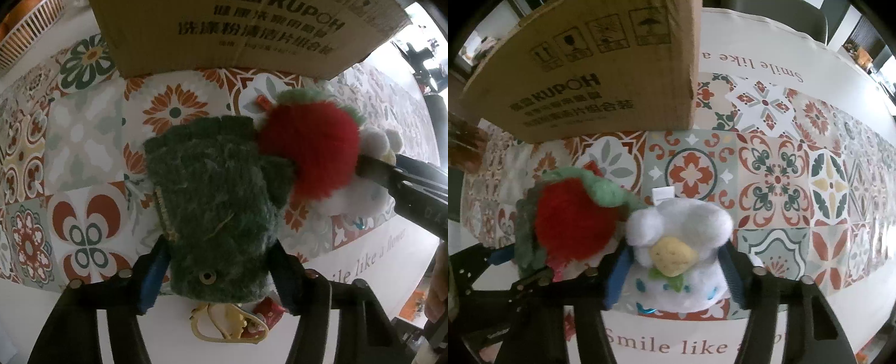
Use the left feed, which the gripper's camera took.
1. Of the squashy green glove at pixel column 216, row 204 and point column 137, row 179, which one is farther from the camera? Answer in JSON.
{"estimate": "point column 137, row 179"}
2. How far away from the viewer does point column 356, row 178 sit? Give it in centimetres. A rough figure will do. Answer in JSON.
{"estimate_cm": 12}
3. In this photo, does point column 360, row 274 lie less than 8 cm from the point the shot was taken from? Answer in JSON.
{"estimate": false}
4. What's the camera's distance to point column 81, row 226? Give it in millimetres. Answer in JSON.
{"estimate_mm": 116}
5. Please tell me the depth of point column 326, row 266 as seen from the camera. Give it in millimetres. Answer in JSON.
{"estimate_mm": 159}
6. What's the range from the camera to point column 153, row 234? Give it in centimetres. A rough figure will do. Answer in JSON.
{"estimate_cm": 13}
